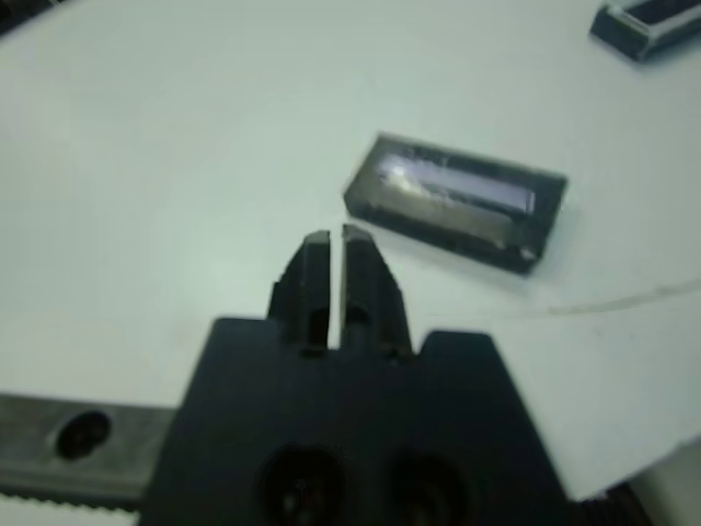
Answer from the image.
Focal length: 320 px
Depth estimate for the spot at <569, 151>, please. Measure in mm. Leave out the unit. 203
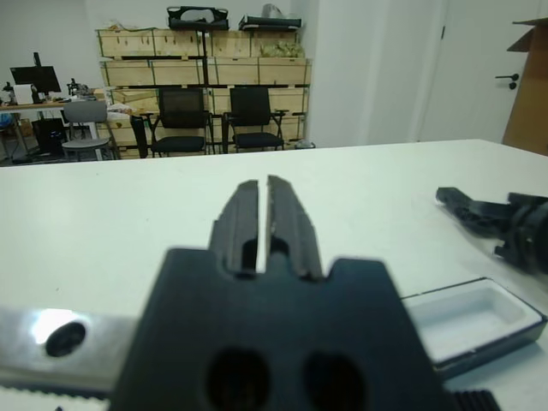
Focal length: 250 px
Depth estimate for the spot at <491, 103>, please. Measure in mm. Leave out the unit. 2091
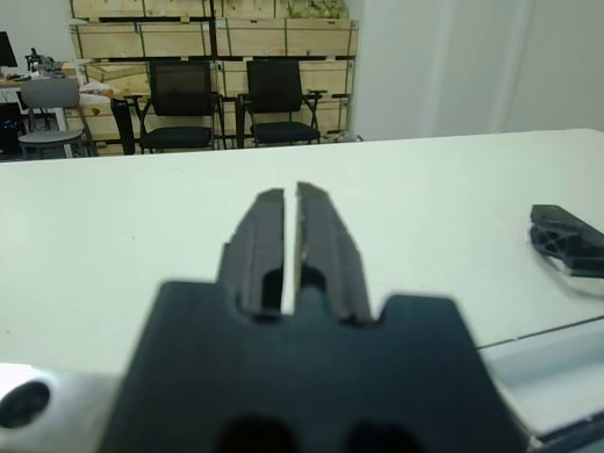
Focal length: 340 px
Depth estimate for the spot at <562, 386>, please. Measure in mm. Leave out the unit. 179
